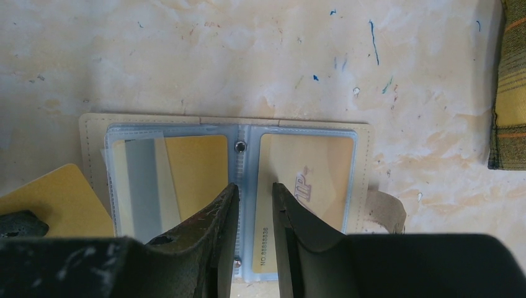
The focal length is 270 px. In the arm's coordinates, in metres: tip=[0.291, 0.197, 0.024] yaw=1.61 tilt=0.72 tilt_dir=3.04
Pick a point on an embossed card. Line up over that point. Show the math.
Embossed card: pixel (311, 168)
Where the gripper would land: (255, 184)
Gap right in the image ~ 0.033 m
Gap up in the image ~ 0.008 m
Image right, in the arm's axes = (cos(yaw), sin(yaw)) = (cos(1.61), sin(1.61)) = (-0.039, 0.999)
Image up, in the arm's axes = (-sin(yaw), cos(yaw)) = (-0.999, -0.039)
Move = gap right * image right + gap up * image up = 0.033 * (-0.039, 0.999) + 0.008 * (-0.999, -0.039) = (-0.009, 0.033) m
Goal = tip + move = (0.291, 0.197) + (-0.009, 0.033) = (0.282, 0.230) m
Distance to move = sqrt((-0.009)**2 + 0.033**2) = 0.034 m
Already lined up (within 0.02 m)? 0.034 >= 0.02, so no
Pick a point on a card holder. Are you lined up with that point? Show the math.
Card holder: pixel (155, 118)
Where the gripper would land: (255, 184)
Gap right in the image ~ -0.054 m
Gap up in the image ~ 0.037 m
Image right, in the arm's axes = (cos(yaw), sin(yaw)) = (cos(1.61), sin(1.61)) = (-0.039, 0.999)
Image up, in the arm's axes = (-sin(yaw), cos(yaw)) = (-0.999, -0.039)
Move = gap right * image right + gap up * image up = -0.054 * (-0.039, 0.999) + 0.037 * (-0.999, -0.039) = (-0.035, -0.055) m
Goal = tip + move = (0.291, 0.197) + (-0.035, -0.055) = (0.256, 0.142) m
Distance to move = sqrt((-0.035)**2 + (-0.055)**2) = 0.065 m
Lined up (within 0.02 m)? 0.065 >= 0.02, so no
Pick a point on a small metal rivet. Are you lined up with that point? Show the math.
Small metal rivet: pixel (239, 147)
Where the gripper would land: (255, 184)
Gap right in the image ~ -0.009 m
Gap up in the image ~ 0.021 m
Image right, in the arm's axes = (cos(yaw), sin(yaw)) = (cos(1.61), sin(1.61)) = (-0.039, 0.999)
Image up, in the arm's axes = (-sin(yaw), cos(yaw)) = (-0.999, -0.039)
Move = gap right * image right + gap up * image up = -0.009 * (-0.039, 0.999) + 0.021 * (-0.999, -0.039) = (-0.021, -0.010) m
Goal = tip + move = (0.291, 0.197) + (-0.021, -0.010) = (0.270, 0.187) m
Distance to move = sqrt((-0.021)**2 + (-0.010)**2) = 0.023 m
Lined up (within 0.02 m)? 0.023 >= 0.02, so no
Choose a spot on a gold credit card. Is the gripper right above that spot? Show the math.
Gold credit card: pixel (53, 195)
Where the gripper would land: (255, 184)
Gap right in the image ~ -0.087 m
Gap up in the image ~ 0.007 m (measured parallel to the ground, though from here the point appears below the landing spot)
Image right, in the arm's axes = (cos(yaw), sin(yaw)) = (cos(1.61), sin(1.61)) = (-0.039, 0.999)
Image up, in the arm's axes = (-sin(yaw), cos(yaw)) = (-0.999, -0.039)
Move = gap right * image right + gap up * image up = -0.087 * (-0.039, 0.999) + 0.007 * (-0.999, -0.039) = (-0.004, -0.087) m
Goal = tip + move = (0.291, 0.197) + (-0.004, -0.087) = (0.287, 0.110) m
Distance to move = sqrt((-0.004)**2 + (-0.087)**2) = 0.087 m
Lined up (within 0.02 m)? 0.087 >= 0.02, so no
